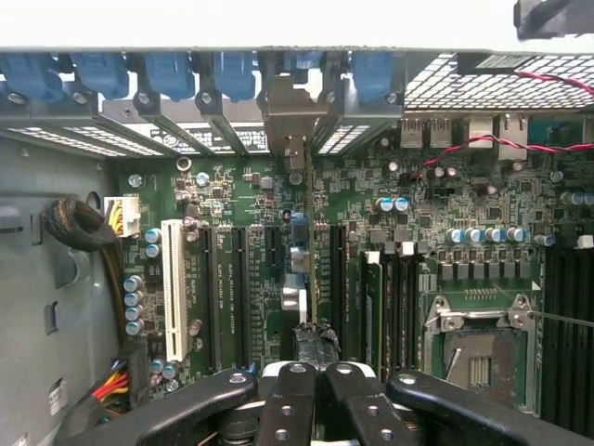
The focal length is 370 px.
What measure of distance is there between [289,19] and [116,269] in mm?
195

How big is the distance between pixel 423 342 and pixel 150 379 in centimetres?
17.6

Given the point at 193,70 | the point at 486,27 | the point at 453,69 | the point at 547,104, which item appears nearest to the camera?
the point at 486,27

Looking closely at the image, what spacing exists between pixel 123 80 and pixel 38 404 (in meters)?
0.148

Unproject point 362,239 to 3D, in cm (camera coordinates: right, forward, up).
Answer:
(4.2, 23.5, -0.8)

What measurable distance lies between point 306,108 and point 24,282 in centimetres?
13.9

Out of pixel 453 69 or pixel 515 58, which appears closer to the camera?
pixel 515 58

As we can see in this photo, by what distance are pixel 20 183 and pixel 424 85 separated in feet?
0.578

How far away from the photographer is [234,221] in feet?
0.758

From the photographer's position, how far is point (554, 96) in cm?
17.4

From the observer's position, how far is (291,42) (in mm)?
80

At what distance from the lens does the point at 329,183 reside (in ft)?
0.761

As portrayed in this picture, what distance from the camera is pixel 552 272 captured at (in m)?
0.240

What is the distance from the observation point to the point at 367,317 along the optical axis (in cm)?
23.1

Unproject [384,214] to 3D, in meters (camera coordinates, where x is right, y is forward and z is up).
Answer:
(0.057, 0.234, 0.008)

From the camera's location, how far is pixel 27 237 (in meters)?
0.156

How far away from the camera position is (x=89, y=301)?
204mm

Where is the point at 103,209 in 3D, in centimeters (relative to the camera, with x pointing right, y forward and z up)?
(-11.6, 21.9, 1.1)

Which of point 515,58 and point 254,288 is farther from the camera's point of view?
point 254,288

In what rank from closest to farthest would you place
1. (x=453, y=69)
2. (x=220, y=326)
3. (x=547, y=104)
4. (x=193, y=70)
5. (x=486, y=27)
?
(x=486, y=27)
(x=193, y=70)
(x=453, y=69)
(x=547, y=104)
(x=220, y=326)

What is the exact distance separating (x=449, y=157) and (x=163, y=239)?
18.4 cm

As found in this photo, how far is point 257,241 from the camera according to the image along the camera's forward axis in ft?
0.763

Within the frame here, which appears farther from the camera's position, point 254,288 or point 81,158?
point 254,288
